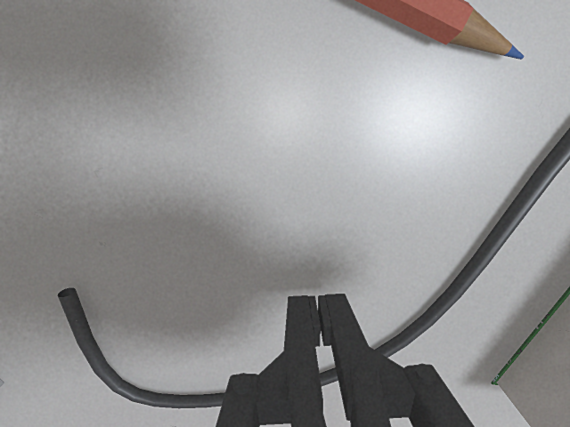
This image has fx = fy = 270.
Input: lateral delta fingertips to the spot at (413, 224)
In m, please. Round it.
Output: 0.04 m to the right
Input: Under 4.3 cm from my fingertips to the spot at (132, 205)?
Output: no
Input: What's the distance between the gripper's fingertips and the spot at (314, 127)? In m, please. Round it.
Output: 0.06 m
